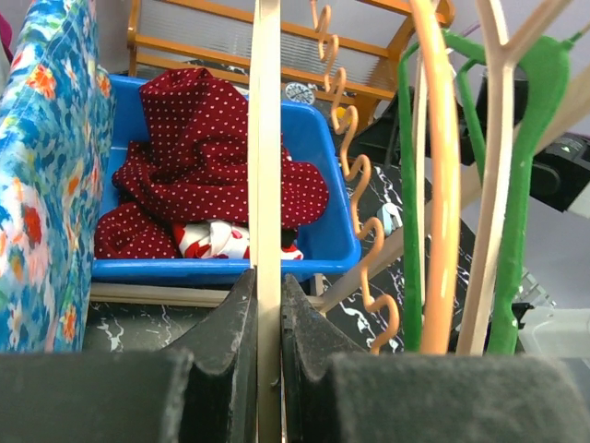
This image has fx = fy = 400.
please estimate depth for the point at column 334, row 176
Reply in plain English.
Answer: The depth of the point at column 334, row 176 is 62.9 centimetres.
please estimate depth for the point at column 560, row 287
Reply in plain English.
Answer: The depth of the point at column 560, row 287 is 82.4 centimetres.
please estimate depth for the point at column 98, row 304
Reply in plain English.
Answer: The depth of the point at column 98, row 304 is 52.0 centimetres.
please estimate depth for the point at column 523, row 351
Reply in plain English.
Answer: The depth of the point at column 523, row 351 is 56.8 centimetres.
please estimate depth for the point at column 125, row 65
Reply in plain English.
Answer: The depth of the point at column 125, row 65 is 70.4 centimetres.
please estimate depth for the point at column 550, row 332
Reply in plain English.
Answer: The depth of the point at column 550, row 332 is 53.4 centimetres.
